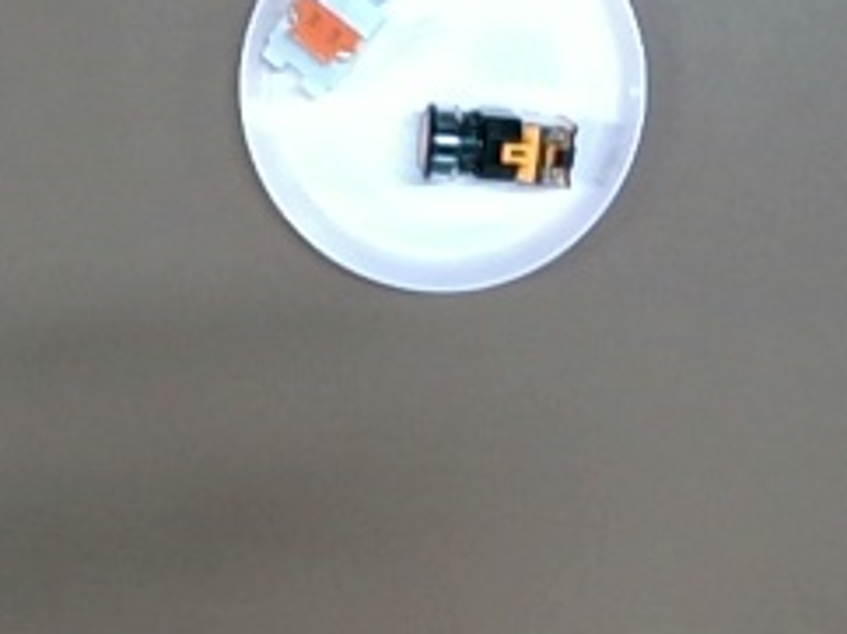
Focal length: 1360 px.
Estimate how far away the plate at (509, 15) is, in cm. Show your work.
Real span: about 18.6 cm
Edges: (239, 87), (645, 87)
Apparent span = 645 - 239 = 406 px
Distance from the camera = focal length * real span / apparent span = 1360 * 18.6 / 406 = 62.3 cm
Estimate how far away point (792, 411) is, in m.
0.650
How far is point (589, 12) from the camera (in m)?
0.618
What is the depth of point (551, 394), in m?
0.653
